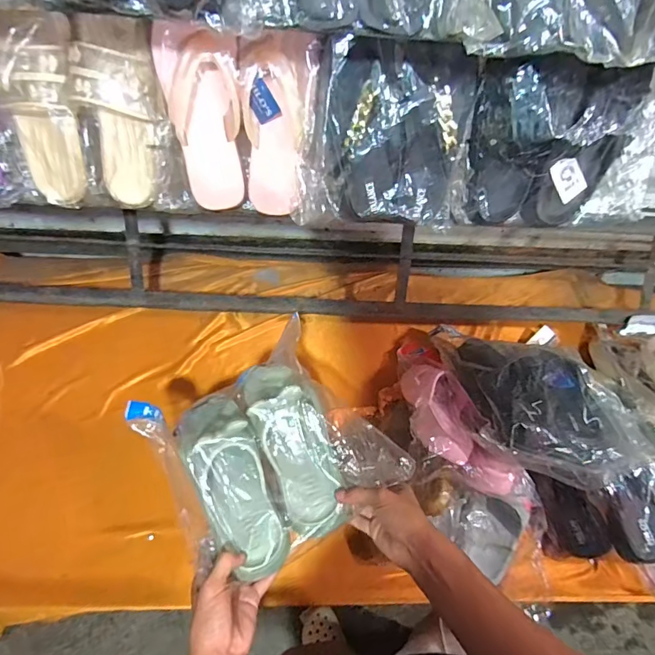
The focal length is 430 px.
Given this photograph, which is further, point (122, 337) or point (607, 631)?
point (607, 631)

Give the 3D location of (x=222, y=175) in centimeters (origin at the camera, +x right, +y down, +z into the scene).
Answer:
(-13.9, -20.1, 57.3)

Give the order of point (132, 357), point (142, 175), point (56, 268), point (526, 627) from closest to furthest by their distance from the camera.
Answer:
point (526, 627)
point (142, 175)
point (132, 357)
point (56, 268)

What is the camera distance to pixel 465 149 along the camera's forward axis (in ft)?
1.909

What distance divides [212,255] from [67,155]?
0.448m

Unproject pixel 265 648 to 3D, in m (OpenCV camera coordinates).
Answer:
(-0.170, 0.883, 1.194)

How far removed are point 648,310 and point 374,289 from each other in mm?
544

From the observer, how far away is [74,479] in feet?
2.431

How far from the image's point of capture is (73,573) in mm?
668

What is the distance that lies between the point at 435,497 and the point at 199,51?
2.170ft

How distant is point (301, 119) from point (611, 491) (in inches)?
27.87

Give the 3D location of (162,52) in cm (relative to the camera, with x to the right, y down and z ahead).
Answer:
(-18.4, -30.7, 48.4)

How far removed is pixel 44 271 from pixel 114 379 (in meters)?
0.334

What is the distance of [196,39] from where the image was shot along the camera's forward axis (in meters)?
0.485

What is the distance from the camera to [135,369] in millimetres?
846

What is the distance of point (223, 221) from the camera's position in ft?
3.590

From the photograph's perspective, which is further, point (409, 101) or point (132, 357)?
point (132, 357)

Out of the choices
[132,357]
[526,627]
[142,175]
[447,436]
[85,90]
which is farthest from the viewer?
[132,357]

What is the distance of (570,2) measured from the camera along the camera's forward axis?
0.400 metres

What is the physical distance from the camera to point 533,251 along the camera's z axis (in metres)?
1.066

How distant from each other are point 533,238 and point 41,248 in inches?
46.63

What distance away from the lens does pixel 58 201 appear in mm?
590
